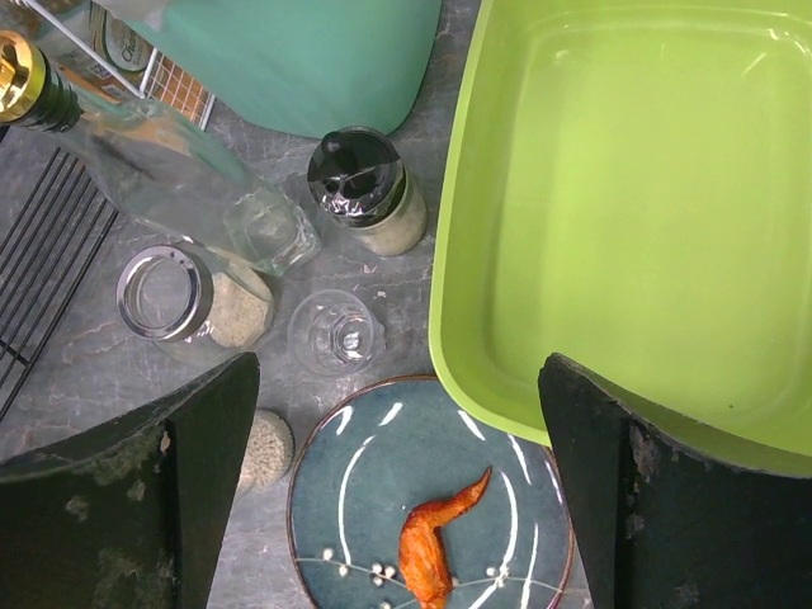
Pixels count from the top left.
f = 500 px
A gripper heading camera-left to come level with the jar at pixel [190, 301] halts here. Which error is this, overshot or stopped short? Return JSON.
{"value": "stopped short"}
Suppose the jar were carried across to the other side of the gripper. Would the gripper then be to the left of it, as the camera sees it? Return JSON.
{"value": "yes"}
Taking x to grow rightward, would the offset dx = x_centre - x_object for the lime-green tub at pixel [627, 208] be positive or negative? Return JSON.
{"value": "negative"}
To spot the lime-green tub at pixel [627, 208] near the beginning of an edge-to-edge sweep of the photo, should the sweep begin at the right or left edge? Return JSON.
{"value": "right"}
